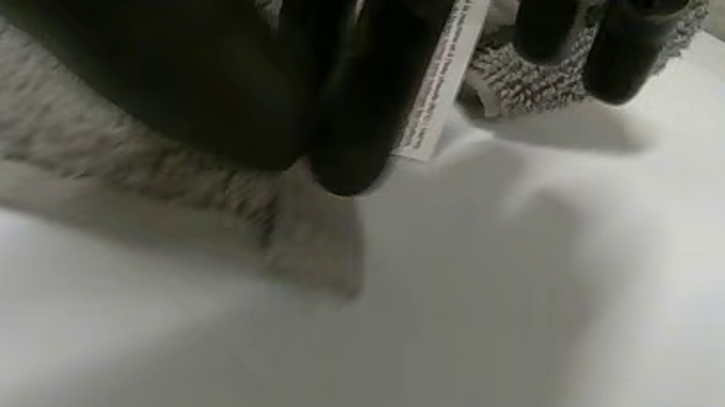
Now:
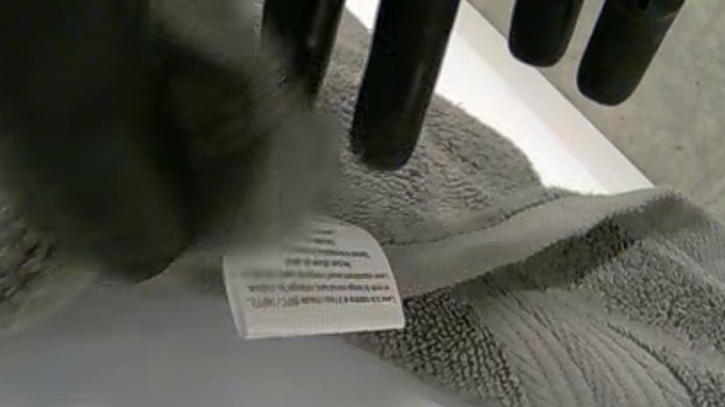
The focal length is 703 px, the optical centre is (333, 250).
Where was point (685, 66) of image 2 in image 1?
out of view
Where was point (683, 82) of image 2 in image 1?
out of view
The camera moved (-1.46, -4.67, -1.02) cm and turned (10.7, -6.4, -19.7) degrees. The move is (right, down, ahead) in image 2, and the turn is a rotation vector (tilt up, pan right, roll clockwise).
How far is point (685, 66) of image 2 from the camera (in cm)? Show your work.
Same point in image 1: out of view, so can't triangulate
Depth by eye ≈ 62.8 cm
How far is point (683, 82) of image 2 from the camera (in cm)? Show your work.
Same point in image 1: out of view, so can't triangulate
Depth by eye ≈ 62.7 cm
